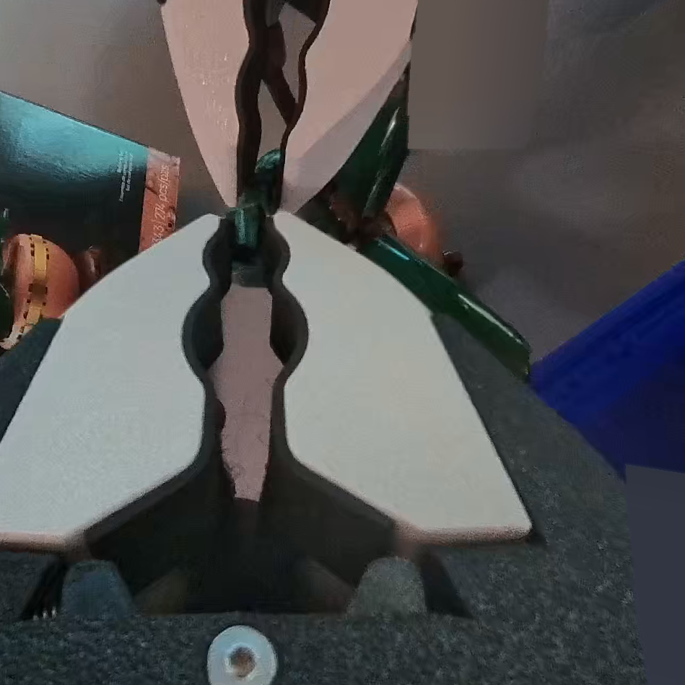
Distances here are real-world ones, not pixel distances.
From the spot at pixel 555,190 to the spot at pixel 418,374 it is 10.8 inches.
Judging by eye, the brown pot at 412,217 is 10.4 inches from the camera.
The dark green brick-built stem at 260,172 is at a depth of 6.2 inches.
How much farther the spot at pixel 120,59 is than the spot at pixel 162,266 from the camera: 13.2 inches.
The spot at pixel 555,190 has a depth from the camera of 12.9 inches.
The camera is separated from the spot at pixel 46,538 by 2.5 inches.
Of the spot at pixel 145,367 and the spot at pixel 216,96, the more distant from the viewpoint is the spot at pixel 216,96.
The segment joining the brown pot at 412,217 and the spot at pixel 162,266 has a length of 7.1 inches.
